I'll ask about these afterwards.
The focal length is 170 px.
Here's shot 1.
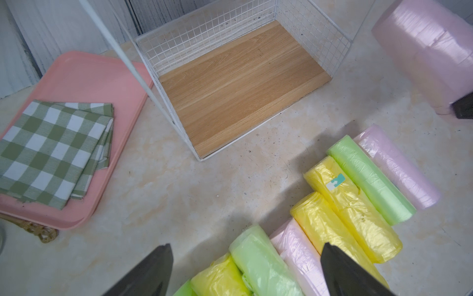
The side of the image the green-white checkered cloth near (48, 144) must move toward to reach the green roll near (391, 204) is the right.
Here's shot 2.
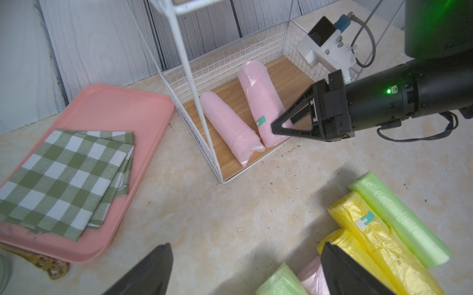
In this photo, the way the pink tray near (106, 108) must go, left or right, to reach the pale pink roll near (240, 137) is right.
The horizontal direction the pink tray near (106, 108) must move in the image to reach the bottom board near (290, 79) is right.
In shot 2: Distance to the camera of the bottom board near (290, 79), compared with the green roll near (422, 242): farther.
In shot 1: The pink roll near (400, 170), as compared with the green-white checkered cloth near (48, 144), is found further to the right in the image.
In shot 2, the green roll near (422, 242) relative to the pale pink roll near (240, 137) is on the right.
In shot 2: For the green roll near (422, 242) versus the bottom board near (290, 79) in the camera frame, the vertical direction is down.
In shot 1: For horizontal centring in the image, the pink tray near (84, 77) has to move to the right.
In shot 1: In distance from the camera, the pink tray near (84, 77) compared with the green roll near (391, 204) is farther.
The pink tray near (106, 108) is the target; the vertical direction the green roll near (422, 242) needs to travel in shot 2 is up.
